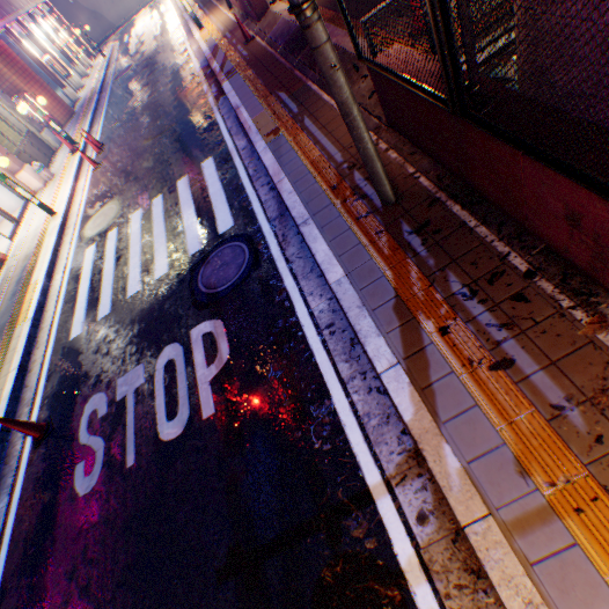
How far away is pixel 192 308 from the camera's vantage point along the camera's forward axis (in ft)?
19.8

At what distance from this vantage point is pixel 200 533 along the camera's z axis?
3906 mm

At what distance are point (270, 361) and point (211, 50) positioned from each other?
13919mm

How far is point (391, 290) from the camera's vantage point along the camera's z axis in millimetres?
4072

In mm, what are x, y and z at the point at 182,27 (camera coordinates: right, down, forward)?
(-6793, -15468, 20426)

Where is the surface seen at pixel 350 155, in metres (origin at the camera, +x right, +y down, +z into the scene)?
(0.73, -2.36, 5.80)

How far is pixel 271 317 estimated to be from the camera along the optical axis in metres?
5.06

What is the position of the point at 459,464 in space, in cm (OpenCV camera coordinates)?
(121, 125, 290)

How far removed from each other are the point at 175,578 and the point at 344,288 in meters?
3.48

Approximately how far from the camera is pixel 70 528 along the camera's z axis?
4.82 meters

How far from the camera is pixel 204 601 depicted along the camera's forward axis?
3528 mm

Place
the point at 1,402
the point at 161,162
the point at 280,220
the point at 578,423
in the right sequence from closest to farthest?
the point at 578,423 < the point at 280,220 < the point at 1,402 < the point at 161,162

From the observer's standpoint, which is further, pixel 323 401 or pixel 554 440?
pixel 323 401

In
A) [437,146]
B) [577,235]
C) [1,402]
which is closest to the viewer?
[577,235]

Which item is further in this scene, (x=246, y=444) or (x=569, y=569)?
(x=246, y=444)

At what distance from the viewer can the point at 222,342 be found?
17.3 ft

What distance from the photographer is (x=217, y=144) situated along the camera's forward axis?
9191 millimetres

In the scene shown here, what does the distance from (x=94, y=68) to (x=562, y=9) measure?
109 ft

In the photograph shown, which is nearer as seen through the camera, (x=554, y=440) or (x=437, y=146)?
(x=554, y=440)

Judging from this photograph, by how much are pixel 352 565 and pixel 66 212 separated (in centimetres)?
1271

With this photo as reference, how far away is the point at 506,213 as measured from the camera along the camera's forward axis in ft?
12.3

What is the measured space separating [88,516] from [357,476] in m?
3.64

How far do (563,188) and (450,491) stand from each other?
7.95 ft
